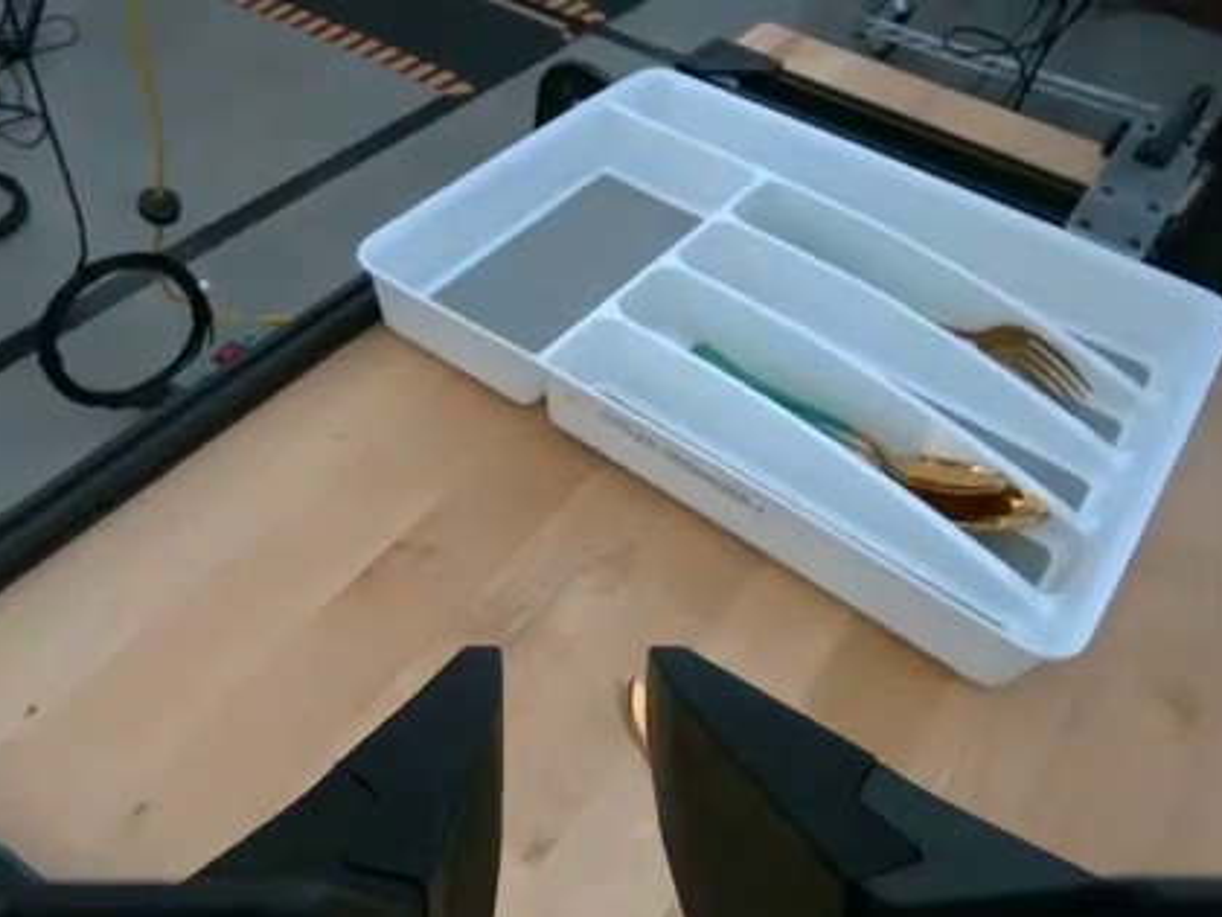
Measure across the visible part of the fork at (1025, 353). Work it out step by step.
Actual size: about 6.5 cm
Endpoints: (985, 326), (1087, 394)
Size in the image = sqrt((1087 - 985)^2 + (394 - 326)^2) = 123 px
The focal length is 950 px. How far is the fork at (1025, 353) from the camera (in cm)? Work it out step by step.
Depth = focal length * actual size / size in the image = 950 * 6.5 / 123 = 50.2 cm
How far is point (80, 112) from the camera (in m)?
2.253
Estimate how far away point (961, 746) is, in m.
0.396
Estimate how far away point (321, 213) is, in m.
2.030
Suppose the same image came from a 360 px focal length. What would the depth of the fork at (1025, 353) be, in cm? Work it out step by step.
Depth = focal length * actual size / size in the image = 360 * 6.5 / 123 = 19.0 cm
